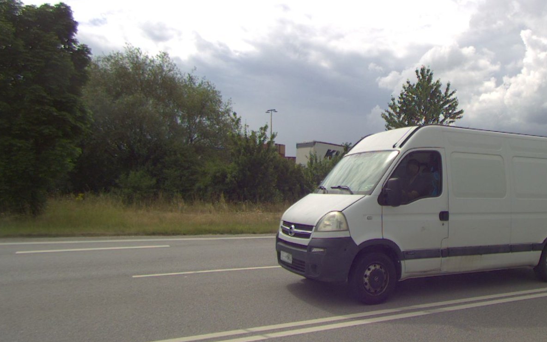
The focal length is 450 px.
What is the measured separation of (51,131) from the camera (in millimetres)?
18959

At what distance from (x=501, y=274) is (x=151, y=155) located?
24264mm

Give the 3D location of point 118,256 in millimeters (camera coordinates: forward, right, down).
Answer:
(9058, -2869, 1568)

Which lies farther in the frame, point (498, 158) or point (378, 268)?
point (498, 158)

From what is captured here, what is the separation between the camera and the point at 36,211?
1744 cm

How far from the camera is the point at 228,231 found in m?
14.0

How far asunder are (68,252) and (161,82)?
25.2 meters

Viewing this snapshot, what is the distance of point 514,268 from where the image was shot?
7.80m

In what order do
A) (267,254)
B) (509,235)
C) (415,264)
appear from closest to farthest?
1. (415,264)
2. (509,235)
3. (267,254)

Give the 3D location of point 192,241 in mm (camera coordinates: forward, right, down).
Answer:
(11173, -1889, 1631)

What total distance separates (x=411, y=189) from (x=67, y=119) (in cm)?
1641

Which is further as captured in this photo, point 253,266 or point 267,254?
point 267,254

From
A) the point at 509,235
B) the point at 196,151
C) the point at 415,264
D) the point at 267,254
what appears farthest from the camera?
the point at 196,151

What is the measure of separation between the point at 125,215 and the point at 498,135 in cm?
1425

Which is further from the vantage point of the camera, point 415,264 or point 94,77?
point 94,77

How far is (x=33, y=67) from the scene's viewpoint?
18.3m

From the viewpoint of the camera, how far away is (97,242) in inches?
434

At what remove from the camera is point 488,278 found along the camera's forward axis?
274 inches

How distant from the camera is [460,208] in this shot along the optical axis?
6.30 meters

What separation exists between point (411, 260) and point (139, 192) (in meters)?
22.1

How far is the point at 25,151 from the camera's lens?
17689 mm

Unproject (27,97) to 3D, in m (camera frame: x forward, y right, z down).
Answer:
(18.02, -8.73, -2.52)

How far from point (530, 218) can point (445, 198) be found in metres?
1.90
